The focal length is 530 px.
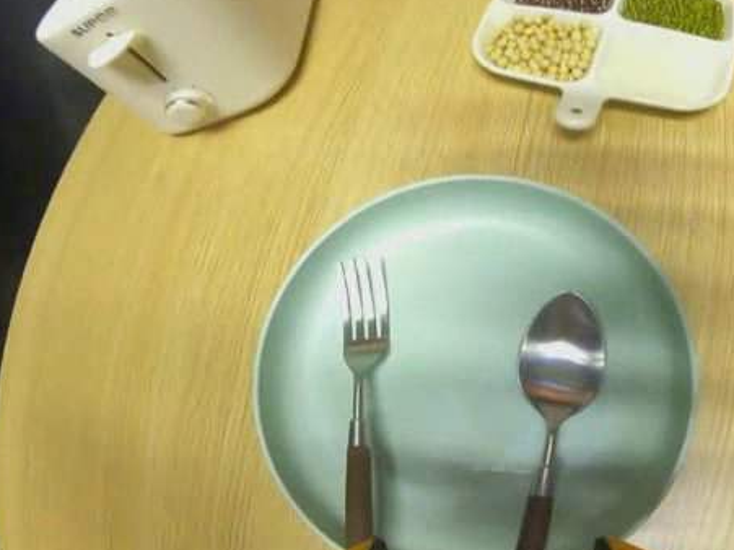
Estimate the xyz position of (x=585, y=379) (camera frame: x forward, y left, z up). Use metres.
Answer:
(0.223, -0.098, -0.054)

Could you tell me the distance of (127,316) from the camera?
0.359 m

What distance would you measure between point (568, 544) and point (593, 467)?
43mm

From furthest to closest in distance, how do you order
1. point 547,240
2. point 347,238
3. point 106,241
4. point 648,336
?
point 106,241, point 347,238, point 547,240, point 648,336

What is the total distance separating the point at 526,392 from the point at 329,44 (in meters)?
0.327

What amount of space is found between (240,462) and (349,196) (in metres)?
0.191

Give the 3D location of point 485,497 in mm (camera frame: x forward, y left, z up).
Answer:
(226, -52, -119)

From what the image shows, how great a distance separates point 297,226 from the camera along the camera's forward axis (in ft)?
1.074

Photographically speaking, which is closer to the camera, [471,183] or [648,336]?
[648,336]

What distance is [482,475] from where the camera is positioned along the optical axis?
9.07 inches

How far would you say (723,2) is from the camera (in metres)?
0.263

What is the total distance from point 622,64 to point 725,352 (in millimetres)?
201

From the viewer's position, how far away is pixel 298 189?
0.338 metres

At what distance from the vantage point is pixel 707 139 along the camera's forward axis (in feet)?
0.815

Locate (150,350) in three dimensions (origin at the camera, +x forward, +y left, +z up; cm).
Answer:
(34.1, 15.0, -5.3)

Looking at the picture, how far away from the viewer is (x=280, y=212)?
1.105 feet

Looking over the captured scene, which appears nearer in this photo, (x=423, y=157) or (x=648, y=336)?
(x=648, y=336)

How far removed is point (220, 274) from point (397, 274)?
0.413 ft

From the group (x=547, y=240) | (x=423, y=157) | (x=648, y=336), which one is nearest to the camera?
(x=648, y=336)

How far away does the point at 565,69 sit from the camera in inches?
11.09

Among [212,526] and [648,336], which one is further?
[212,526]

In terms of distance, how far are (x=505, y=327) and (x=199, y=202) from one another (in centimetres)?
23.9

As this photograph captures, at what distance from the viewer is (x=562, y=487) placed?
213 millimetres
